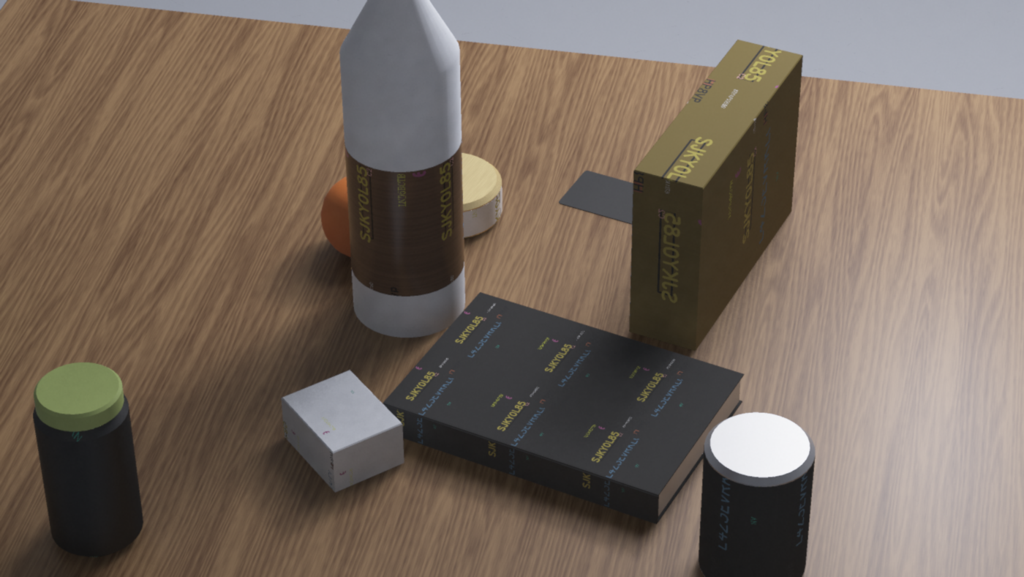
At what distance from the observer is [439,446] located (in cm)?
184.1

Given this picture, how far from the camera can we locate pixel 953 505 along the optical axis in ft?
5.879

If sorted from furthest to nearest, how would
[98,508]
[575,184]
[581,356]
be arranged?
[575,184] → [581,356] → [98,508]

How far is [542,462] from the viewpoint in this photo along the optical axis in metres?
1.799

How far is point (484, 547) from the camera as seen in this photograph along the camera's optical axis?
5.776 ft

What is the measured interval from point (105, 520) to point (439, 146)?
37.0 cm

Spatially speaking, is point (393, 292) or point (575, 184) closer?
point (393, 292)

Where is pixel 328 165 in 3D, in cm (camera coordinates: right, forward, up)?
(-15.6, 214.1, 10.4)

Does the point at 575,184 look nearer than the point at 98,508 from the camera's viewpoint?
No

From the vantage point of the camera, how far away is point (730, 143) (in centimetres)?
189.1

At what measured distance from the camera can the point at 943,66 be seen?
3.694 m

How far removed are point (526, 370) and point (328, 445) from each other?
0.563 feet

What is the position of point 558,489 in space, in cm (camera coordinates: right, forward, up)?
(3.3, 180.6, -14.4)

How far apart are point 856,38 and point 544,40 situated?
467 mm

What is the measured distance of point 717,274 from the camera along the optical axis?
193.3 cm

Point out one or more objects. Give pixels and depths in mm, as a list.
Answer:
- book (565, 406): 1841 mm
- can (755, 498): 1658 mm

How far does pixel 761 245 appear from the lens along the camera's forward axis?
2.024m

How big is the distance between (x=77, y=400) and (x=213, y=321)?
0.293 meters
